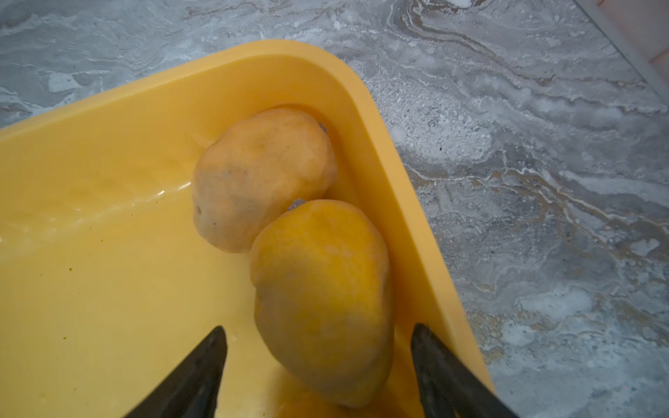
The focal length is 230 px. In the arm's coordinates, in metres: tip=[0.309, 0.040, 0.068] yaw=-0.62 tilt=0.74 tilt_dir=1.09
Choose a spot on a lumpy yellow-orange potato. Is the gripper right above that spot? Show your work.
Lumpy yellow-orange potato: at (318, 274)
Spot straight below the gripper: (322, 339)
Error right in the image ≈ -0.001 m
Error up in the image ≈ 0.024 m
Image right, in the arm's axes = (cos(yaw), sin(yaw)) = (cos(-0.62), sin(-0.62)) = (0.814, -0.581)
Image up, in the arm's axes = (-sin(yaw), cos(yaw)) = (0.581, 0.814)
Move = error right * image right + error up * image up = -0.001 * (0.814, -0.581) + 0.024 * (0.581, 0.814) = (0.013, 0.020) m
Target = tip + move = (0.309, 0.040) + (0.013, 0.020) = (0.322, 0.060) m
Length of the move = sqrt(0.013^2 + 0.020^2) = 0.024 m
Lined up (within 0.02 m)? 0.024 >= 0.02, so no
